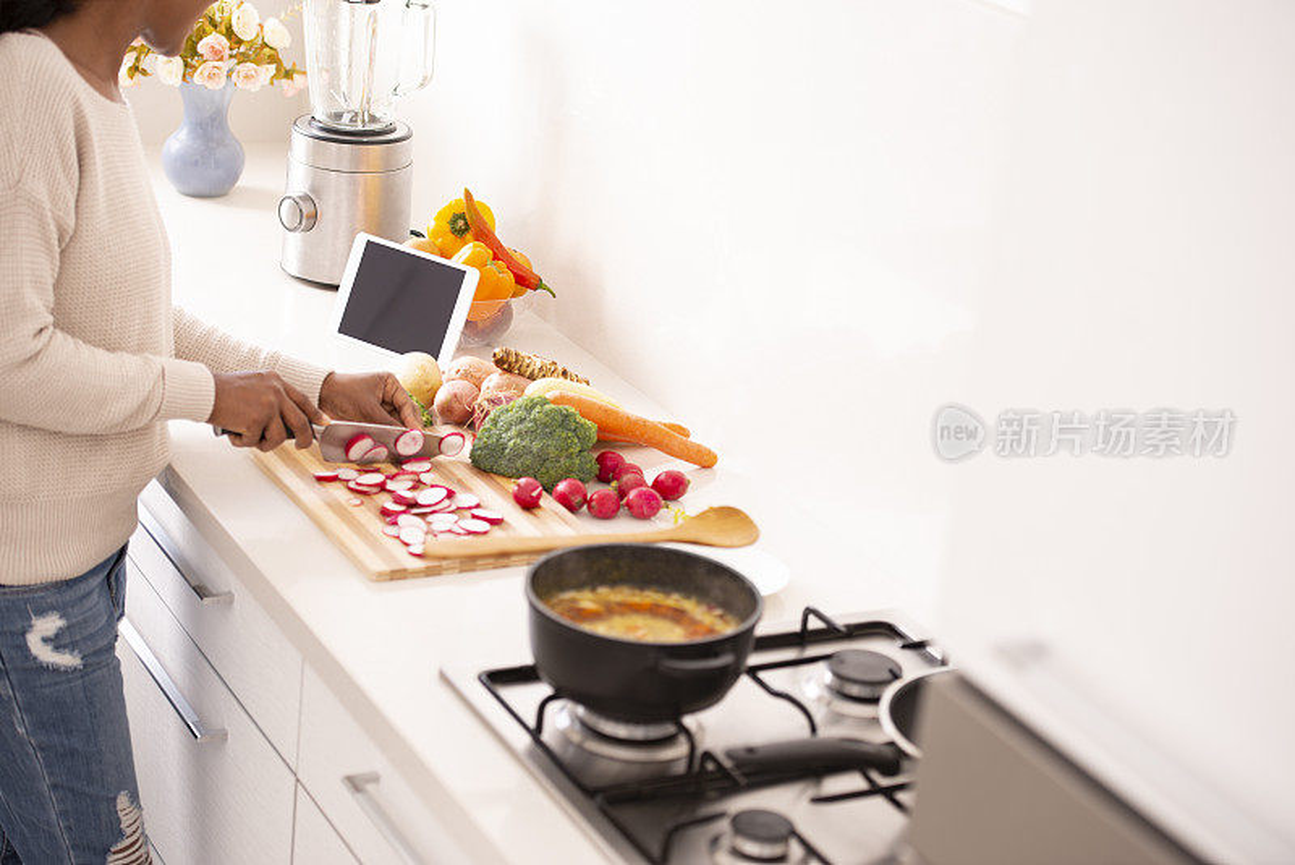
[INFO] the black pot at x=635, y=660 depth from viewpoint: 196 centimeters.
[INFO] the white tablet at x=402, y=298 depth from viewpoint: 289 centimeters.
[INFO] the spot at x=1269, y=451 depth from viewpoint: 151 centimeters.
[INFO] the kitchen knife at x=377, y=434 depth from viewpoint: 256 centimeters.
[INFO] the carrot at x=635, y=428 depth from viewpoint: 269 centimeters.
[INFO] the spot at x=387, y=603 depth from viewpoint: 230 centimeters.
